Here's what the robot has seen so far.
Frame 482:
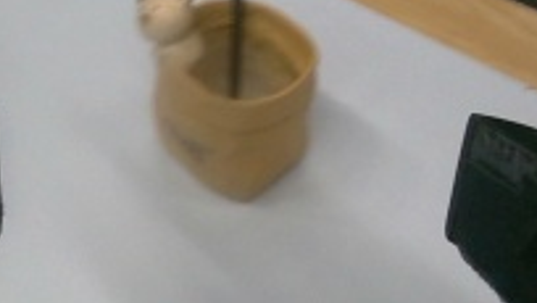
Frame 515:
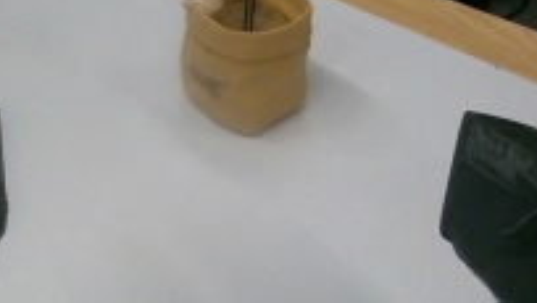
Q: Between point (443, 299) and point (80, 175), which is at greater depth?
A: Point (80, 175).
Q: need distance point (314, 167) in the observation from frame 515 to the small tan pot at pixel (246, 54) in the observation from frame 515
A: 0.079 m.
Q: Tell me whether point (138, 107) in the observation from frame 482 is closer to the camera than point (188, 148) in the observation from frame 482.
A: No.
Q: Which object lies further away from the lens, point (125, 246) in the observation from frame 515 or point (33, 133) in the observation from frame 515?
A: Point (33, 133) in the observation from frame 515.
